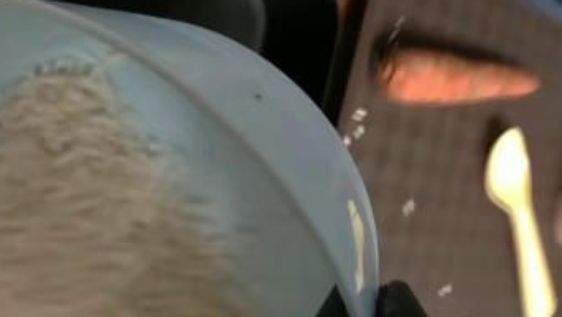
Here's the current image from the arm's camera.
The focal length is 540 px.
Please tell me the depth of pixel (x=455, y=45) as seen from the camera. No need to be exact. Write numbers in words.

Twenty-nine centimetres

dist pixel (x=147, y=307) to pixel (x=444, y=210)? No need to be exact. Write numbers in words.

Twenty-two centimetres

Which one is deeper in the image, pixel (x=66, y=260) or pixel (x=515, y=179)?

Pixel (x=515, y=179)

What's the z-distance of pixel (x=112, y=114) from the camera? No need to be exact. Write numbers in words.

Twelve centimetres

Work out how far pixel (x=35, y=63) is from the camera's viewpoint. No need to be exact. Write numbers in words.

Thirteen centimetres

